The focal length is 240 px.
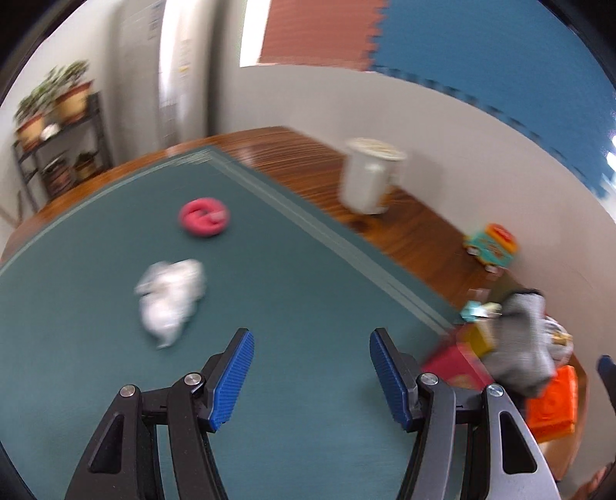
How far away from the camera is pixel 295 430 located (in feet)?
0.49

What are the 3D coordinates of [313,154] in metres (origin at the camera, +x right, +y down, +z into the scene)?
(0.003, -0.275, 0.511)

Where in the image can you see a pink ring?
(204,215)

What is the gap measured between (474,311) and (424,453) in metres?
0.17

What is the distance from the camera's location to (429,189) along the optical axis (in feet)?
1.31

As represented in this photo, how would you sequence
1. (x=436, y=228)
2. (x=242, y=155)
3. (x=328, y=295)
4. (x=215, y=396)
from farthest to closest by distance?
(x=242, y=155) → (x=436, y=228) → (x=328, y=295) → (x=215, y=396)

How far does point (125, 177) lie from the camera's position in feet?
1.25

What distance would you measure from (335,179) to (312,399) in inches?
15.00

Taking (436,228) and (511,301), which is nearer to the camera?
(511,301)

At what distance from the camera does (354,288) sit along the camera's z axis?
0.25 m

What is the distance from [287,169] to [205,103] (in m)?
1.04

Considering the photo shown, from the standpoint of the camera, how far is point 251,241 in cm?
28.0

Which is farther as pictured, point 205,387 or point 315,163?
point 315,163

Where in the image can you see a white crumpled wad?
[168, 297]

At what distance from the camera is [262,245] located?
278mm

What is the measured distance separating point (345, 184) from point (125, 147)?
1417mm

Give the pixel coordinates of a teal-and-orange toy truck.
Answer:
(491,246)

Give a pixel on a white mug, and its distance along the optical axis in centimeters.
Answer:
(369,176), 29.5 centimeters

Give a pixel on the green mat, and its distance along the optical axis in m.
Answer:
(270, 307), 0.223 m

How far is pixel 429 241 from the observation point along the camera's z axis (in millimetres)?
337

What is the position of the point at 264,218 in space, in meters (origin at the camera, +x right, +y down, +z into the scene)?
(-0.065, -0.071, 0.314)

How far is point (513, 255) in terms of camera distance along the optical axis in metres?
0.27
